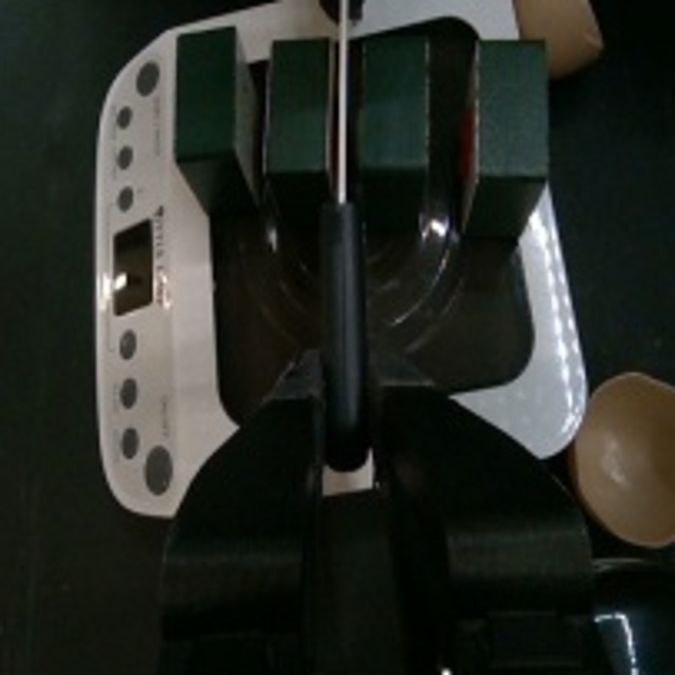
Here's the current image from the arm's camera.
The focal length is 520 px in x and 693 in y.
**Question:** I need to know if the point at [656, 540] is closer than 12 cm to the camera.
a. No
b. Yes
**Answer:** a

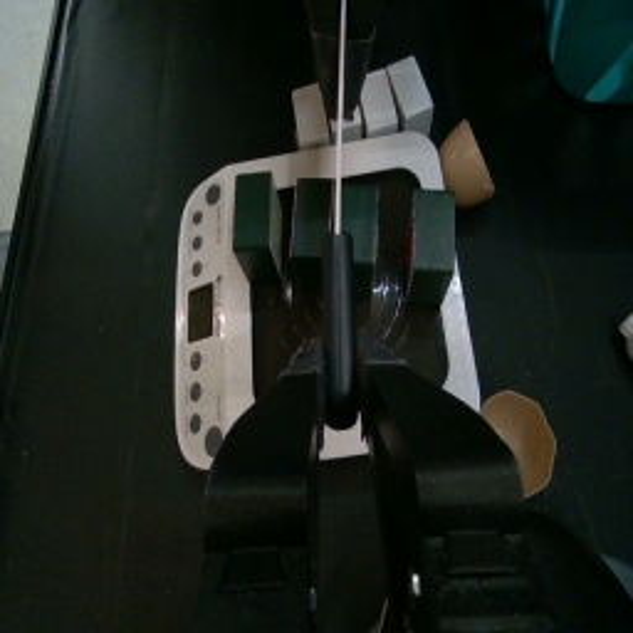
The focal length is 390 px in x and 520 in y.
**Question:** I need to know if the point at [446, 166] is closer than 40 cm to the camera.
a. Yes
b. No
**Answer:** a

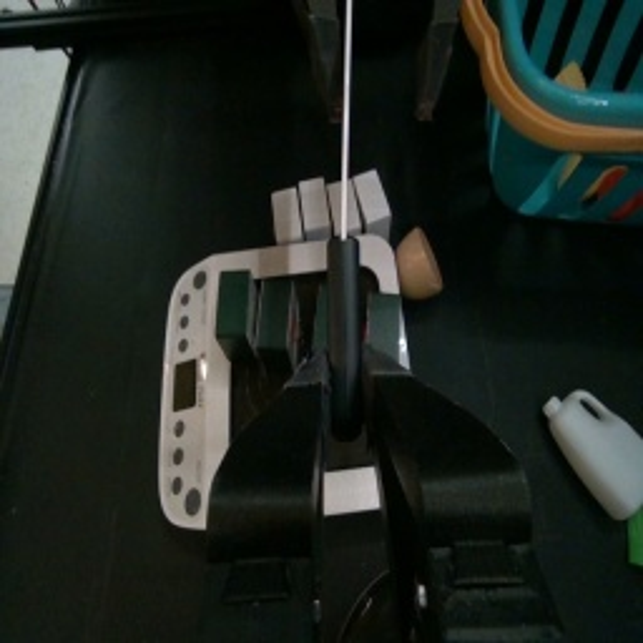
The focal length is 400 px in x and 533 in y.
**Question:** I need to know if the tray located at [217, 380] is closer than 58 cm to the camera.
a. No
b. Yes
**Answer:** b

